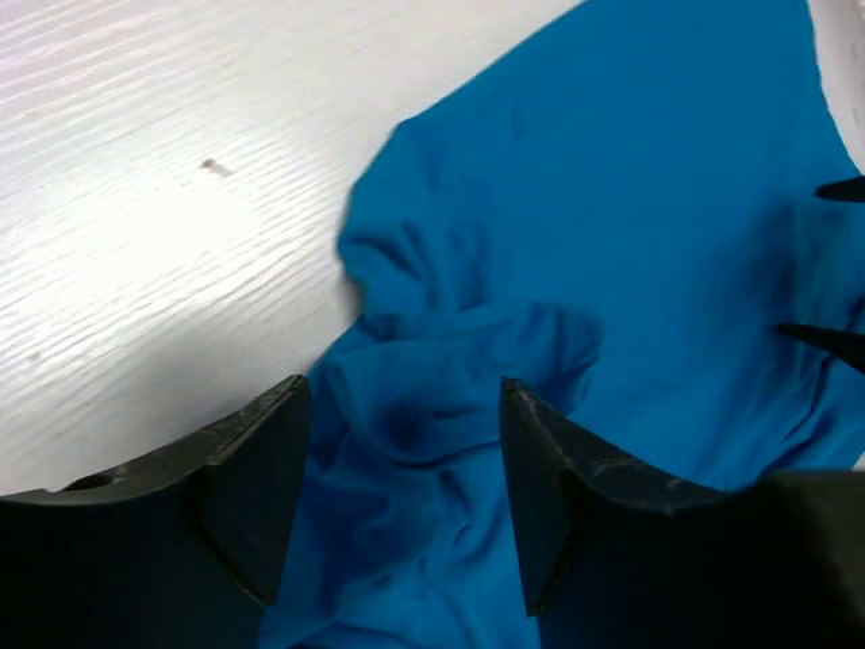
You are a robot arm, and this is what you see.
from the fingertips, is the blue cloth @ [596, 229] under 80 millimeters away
Nope
